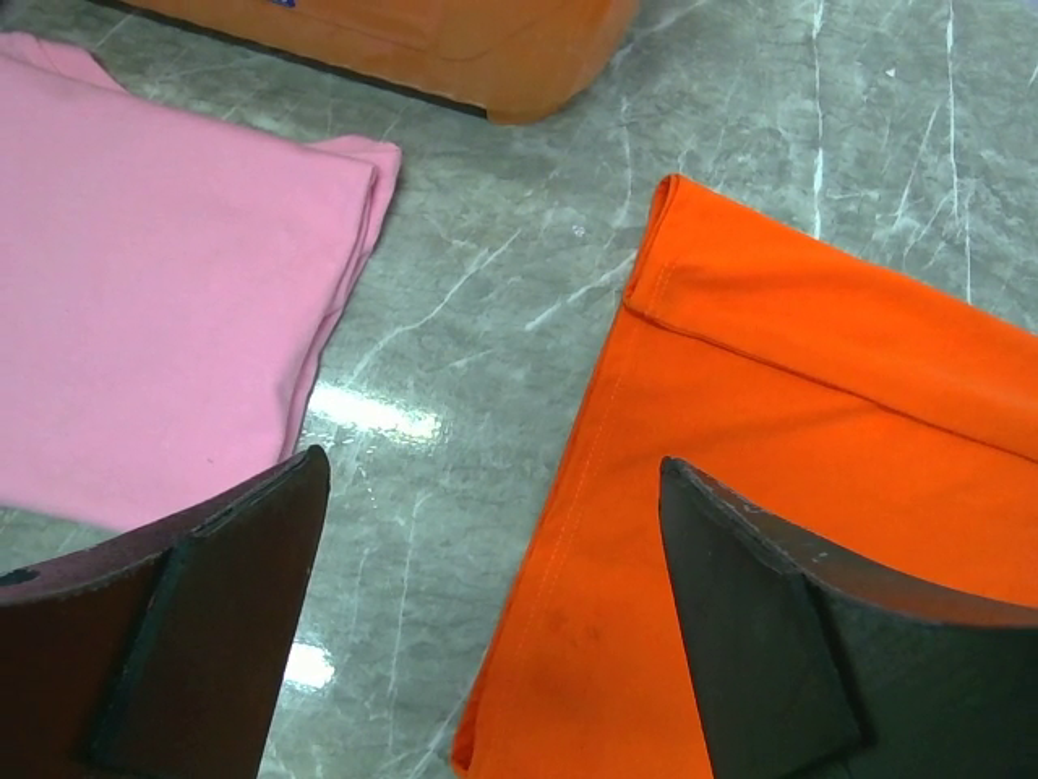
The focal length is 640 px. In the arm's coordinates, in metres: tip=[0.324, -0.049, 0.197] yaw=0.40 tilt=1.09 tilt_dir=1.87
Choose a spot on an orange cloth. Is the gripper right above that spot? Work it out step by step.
Orange cloth: pixel (860, 401)
Going straight down, the gripper lands at: (438, 498)
Gap right in the picture ≈ 0.243 m
Gap up in the picture ≈ 0.060 m
Picture right, in the arm's axes = (cos(yaw), sin(yaw)) = (cos(0.40), sin(0.40)) = (0.921, 0.389)
Picture up, in the arm's axes = (-sin(yaw), cos(yaw)) = (-0.389, 0.921)
Move = gap right * picture right + gap up * picture up = 0.243 * (0.921, 0.389) + 0.060 * (-0.389, 0.921) = (0.200, 0.150) m
Goal = tip + move = (0.324, -0.049) + (0.200, 0.150) = (0.524, 0.101) m
Distance to move = sqrt(0.200^2 + 0.150^2) = 0.250 m
Lined up (within 0.02 m)? 0.250 >= 0.02, so no
